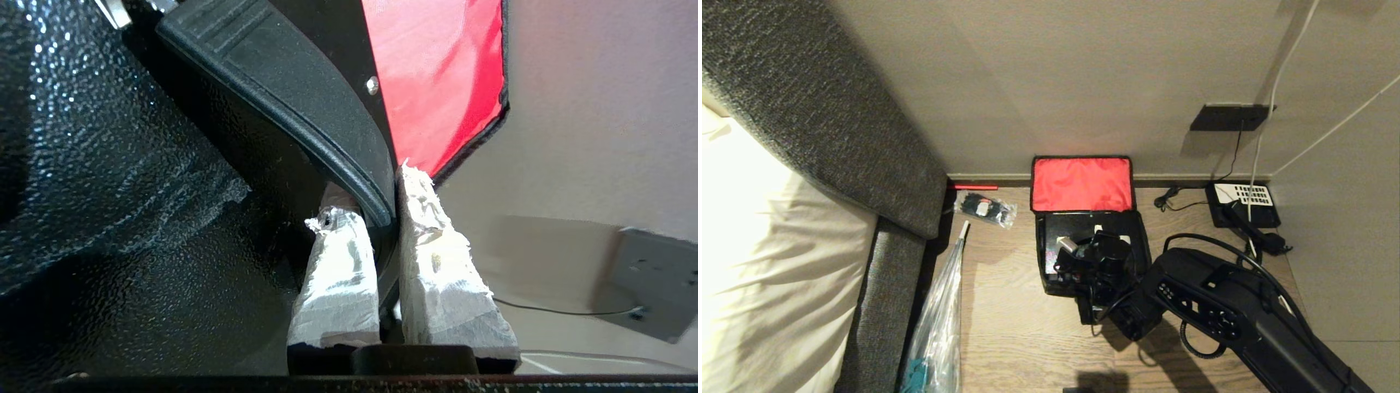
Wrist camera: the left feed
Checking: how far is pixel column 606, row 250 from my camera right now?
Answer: 16.3 in.
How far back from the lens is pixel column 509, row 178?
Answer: 16.4 in.
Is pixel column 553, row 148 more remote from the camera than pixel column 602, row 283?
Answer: No.
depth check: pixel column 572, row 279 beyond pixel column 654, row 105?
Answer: Yes.
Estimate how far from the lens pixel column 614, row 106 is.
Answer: 12.3 in.
